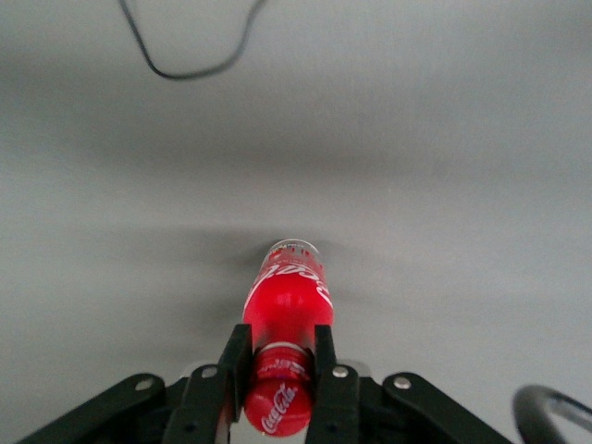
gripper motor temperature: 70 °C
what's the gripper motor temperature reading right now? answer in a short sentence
the gripper motor is reading 70 °C.
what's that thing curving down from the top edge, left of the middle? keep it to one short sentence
it's a thin dark cable or cord.
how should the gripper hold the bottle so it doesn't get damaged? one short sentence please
grip it firmly enough that it doesn't slip, but not so hard that it gets crushed or dented.
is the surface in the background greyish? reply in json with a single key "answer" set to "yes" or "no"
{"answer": "yes"}
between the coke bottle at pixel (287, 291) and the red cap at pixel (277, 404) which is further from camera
the coke bottle
